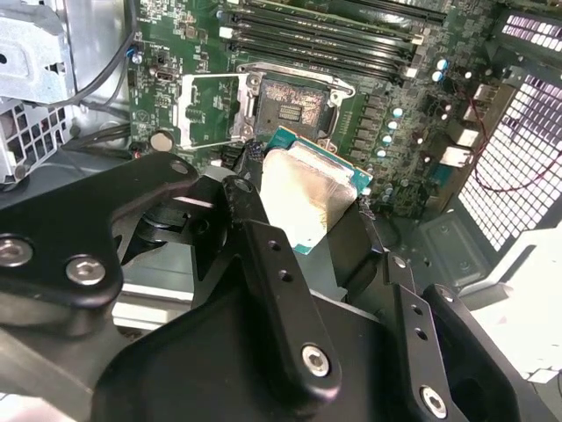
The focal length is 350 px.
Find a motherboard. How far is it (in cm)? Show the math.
Pixel: (362, 76)
Endpoints: (131, 109), (465, 109)
Size in pixels = 465 - 131 = 334 px
Real size ≈ 29.5 cm
Depth = focal length * real size / size in pixels = 350 * 29.5 / 334 = 30.9 cm
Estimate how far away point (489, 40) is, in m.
0.27
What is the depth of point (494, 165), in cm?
27.3
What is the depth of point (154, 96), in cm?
30.7
